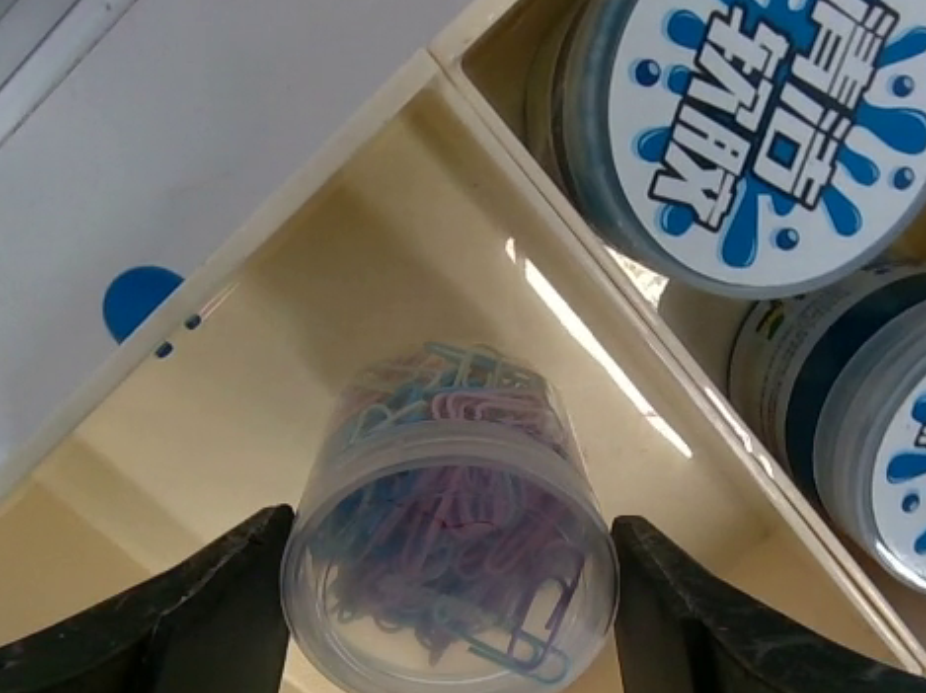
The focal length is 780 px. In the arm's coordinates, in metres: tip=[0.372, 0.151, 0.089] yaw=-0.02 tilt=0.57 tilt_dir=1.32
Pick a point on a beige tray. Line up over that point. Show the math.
Beige tray: pixel (362, 200)
Going straight down, the gripper lands at: (455, 531)
Gap right in the image ≈ -0.015 m
Gap up in the image ≈ 0.060 m
Image right, in the arm's axes = (cos(yaw), sin(yaw)) = (cos(-0.02), sin(-0.02)) = (1.000, -0.020)
Image up, in the arm's axes = (-sin(yaw), cos(yaw)) = (0.020, 1.000)
Move = gap right × image right + gap up × image up = -0.015 × (1.000, -0.020) + 0.060 × (0.020, 1.000) = (-0.014, 0.060) m
Goal = tip + move = (0.372, 0.151) + (-0.014, 0.060) = (0.358, 0.211) m
Distance to move = √((-0.014)² + 0.060²) = 0.062 m
Lined up to begin with (within 0.02 m)? 0.062 ≥ 0.02, so no
